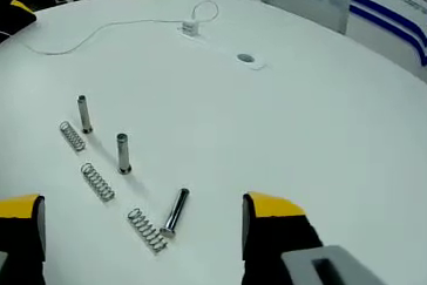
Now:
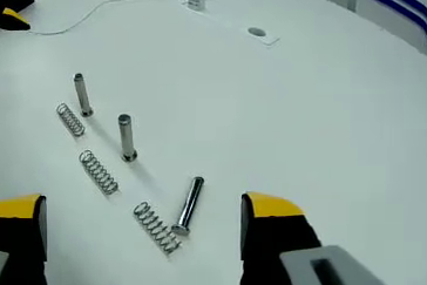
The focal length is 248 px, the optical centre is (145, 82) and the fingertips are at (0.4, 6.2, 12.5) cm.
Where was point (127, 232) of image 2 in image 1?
[121, 235]
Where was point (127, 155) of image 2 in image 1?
[123, 168]
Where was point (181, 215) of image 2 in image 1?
[168, 220]
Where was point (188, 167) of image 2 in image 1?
[176, 179]
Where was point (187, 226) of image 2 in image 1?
[173, 229]
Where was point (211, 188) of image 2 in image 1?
[194, 199]
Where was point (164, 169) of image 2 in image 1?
[156, 180]
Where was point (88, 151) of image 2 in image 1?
[88, 164]
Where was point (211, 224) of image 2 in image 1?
[194, 228]
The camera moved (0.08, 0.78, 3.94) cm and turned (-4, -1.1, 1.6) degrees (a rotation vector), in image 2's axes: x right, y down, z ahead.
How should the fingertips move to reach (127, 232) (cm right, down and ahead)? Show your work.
In image 1: (121, 235)
Lens distortion: too large to triangulate
Depth ≈ 18.8 cm
Right of the camera ≈ -1.6 cm
Down from the camera ≈ 13.2 cm
Offset = (right, down, depth) - fingertips = (-1.6, 13.2, 18.8) - (0.4, 6.2, 12.5) = (-2.0, 7.0, 6.3) cm
Is that point where the fingertips would close? no
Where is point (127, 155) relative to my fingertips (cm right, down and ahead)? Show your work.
In image 1: (123, 168)
Lens distortion: small
Without the rotation = (123, 168) rotated by (4, 1.1, -1.6) degrees = (130, 149)
Shift in y = 149 - 155 = -6 px, too small to triangulate
Depth ≈ 24.8 cm
Right of the camera ≈ -1.8 cm
Down from the camera ≈ 7.6 cm
Offset = (right, down, depth) - fingertips = (-1.8, 7.6, 24.8) - (0.4, 6.2, 12.5) = (-2.2, 1.4, 12.3) cm
Is that point where the fingertips would close? no
